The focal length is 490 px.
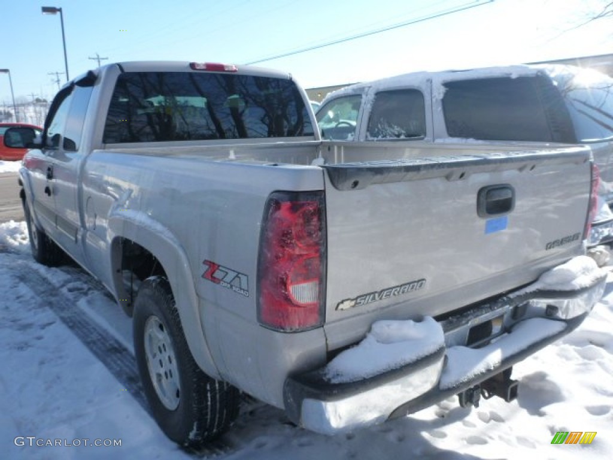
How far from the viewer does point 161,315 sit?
7.96ft

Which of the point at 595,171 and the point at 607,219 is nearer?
the point at 595,171

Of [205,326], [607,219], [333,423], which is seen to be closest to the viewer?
[333,423]

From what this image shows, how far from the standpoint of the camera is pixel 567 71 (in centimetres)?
509

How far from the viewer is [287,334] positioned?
1.76 meters

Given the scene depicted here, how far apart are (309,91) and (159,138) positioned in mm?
33475

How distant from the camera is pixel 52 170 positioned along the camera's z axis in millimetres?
4309

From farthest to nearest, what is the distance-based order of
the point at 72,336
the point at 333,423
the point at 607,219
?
1. the point at 607,219
2. the point at 72,336
3. the point at 333,423

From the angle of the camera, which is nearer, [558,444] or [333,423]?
[333,423]

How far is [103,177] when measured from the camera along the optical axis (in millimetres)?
3117

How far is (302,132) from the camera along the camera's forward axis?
445 cm

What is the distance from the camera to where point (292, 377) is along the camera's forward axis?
69.8 inches

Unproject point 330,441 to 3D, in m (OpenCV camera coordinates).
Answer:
(0.12, 1.11, 2.58)

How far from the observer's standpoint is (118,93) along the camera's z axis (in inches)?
139

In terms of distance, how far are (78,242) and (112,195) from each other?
1.10 meters

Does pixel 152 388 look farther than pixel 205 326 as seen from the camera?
Yes

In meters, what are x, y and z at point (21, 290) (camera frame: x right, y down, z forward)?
(-2.90, 0.61, 5.02)

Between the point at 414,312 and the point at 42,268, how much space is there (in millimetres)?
5111

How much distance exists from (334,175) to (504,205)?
101cm

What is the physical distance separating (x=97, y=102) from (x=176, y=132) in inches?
22.9

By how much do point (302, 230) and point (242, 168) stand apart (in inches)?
15.1

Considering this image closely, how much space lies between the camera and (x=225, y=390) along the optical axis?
2420mm

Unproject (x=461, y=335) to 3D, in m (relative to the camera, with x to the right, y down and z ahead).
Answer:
(0.71, 0.48, 2.24)
